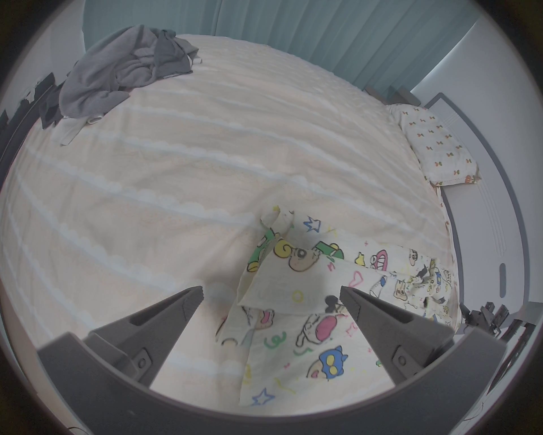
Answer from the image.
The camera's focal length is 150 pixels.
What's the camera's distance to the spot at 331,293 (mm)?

132 millimeters or so.

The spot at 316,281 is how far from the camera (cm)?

Close to 12.9 centimeters.

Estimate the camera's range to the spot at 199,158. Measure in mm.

Somewhere near 166 millimeters.

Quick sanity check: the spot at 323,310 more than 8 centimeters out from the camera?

Yep.

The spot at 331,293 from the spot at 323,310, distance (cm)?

My estimate is 2.0 centimeters.

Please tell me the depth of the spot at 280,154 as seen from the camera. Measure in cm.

20.6 centimeters, roughly.

